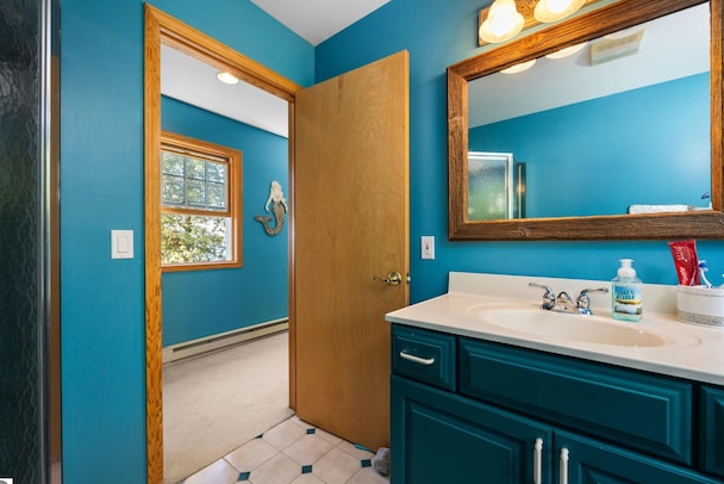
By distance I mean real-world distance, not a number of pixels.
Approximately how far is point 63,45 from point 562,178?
1.92 m

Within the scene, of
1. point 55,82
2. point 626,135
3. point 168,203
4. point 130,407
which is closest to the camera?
point 55,82

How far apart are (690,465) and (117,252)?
1.81m

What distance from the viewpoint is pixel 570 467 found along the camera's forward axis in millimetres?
678

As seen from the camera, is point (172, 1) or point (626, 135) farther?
point (172, 1)

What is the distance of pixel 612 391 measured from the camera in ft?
2.06

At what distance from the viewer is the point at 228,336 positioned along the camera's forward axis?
3.14 metres

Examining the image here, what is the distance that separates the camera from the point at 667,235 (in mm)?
943

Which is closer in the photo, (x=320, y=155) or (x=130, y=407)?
(x=130, y=407)

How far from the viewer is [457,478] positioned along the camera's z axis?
33.6 inches

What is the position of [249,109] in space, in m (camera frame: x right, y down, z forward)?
(-1.11, -1.31, 2.93)

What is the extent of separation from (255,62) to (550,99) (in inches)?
60.3

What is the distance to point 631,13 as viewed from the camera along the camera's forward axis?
1.01m

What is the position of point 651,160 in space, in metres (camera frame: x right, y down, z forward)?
(1.00, -0.28, 0.99)

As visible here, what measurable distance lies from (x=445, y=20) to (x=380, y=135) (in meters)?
0.64

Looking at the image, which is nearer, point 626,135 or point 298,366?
point 626,135

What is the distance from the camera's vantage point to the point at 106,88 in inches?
46.4

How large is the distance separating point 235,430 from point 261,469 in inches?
15.7

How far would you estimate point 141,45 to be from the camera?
1.26 m

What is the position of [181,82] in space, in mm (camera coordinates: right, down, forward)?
(-1479, -1304, 2454)

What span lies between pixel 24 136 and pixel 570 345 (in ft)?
3.86

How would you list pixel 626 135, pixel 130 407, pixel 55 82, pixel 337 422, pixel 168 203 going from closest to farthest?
pixel 55 82, pixel 626 135, pixel 130 407, pixel 337 422, pixel 168 203

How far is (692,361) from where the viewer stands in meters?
0.58
